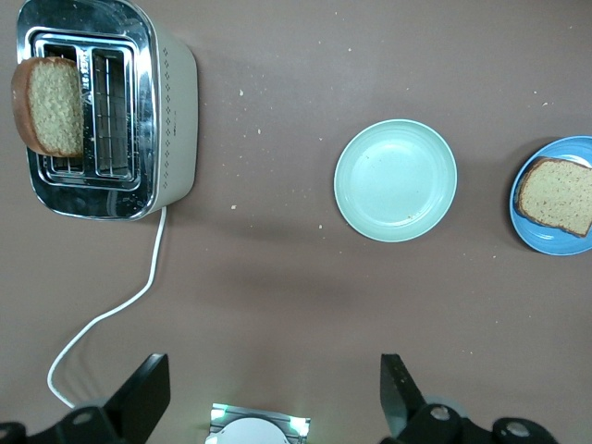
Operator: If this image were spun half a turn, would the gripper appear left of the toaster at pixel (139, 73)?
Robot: Yes.
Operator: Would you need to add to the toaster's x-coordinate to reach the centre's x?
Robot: Yes.
